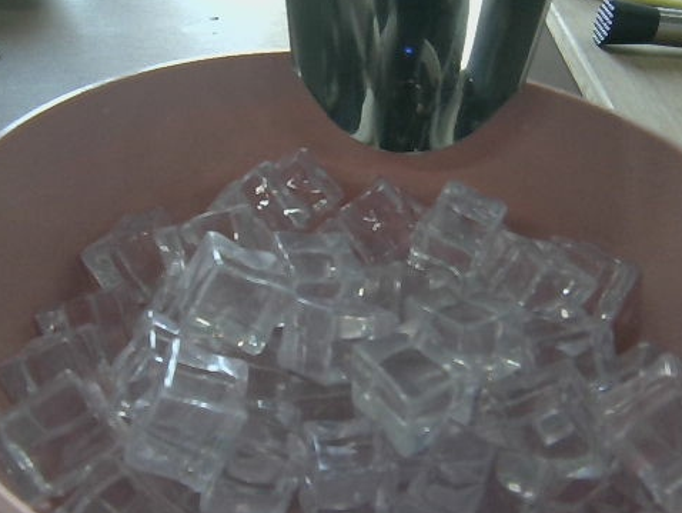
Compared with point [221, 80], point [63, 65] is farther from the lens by 0.21 meters.
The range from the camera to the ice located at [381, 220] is 0.24 meters.
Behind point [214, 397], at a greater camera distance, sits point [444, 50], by 0.05 meters.
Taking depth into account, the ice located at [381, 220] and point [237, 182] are 0.05 meters apart.
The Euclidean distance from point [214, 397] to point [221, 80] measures 0.12 meters.
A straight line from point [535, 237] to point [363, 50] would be 0.08 meters long.
